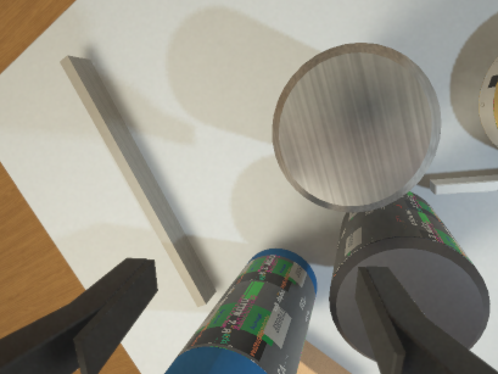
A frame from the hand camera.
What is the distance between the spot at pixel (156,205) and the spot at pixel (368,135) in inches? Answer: 8.4
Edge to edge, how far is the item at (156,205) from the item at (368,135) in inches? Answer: 5.8
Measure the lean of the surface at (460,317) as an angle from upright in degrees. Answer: 90
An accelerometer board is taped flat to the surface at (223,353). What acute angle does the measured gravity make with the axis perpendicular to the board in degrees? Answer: 90
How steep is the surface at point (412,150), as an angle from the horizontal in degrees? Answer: 0
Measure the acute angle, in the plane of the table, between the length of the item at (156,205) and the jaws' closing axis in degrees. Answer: 63
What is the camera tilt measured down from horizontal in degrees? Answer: 67
